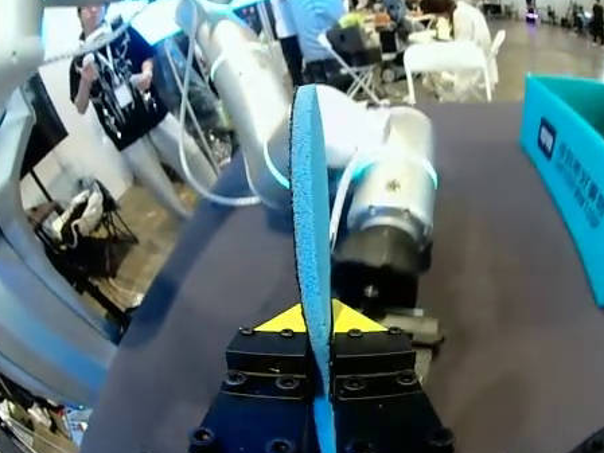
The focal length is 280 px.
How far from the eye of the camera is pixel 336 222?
311 mm

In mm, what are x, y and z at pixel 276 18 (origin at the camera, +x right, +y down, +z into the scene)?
(-350, -2417, 2651)

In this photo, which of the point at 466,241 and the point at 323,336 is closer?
the point at 323,336

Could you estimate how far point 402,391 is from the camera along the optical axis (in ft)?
0.219

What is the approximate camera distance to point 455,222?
1.140ft

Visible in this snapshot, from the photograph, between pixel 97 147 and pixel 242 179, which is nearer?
pixel 242 179

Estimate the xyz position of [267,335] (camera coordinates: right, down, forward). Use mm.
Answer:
(-12, 37, 90)

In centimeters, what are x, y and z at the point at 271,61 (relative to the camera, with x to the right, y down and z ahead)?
(-5.2, -25.1, 37.9)

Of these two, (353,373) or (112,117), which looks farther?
(112,117)

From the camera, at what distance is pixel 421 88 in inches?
80.20

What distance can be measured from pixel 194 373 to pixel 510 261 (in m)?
0.408

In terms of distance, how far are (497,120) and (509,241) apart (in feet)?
1.190

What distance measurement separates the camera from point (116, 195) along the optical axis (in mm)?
2586

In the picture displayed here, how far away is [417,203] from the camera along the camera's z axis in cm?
26.4

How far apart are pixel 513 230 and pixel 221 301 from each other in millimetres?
407

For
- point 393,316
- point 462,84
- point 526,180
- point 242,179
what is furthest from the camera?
point 462,84

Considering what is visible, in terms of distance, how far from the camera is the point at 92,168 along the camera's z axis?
2229mm

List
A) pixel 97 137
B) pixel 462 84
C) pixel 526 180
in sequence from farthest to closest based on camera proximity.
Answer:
pixel 97 137 → pixel 462 84 → pixel 526 180

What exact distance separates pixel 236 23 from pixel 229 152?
2.054 metres

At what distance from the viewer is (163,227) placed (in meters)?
1.986

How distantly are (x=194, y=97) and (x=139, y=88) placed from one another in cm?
129.4

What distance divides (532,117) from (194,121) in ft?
6.874

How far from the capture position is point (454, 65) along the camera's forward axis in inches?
43.20
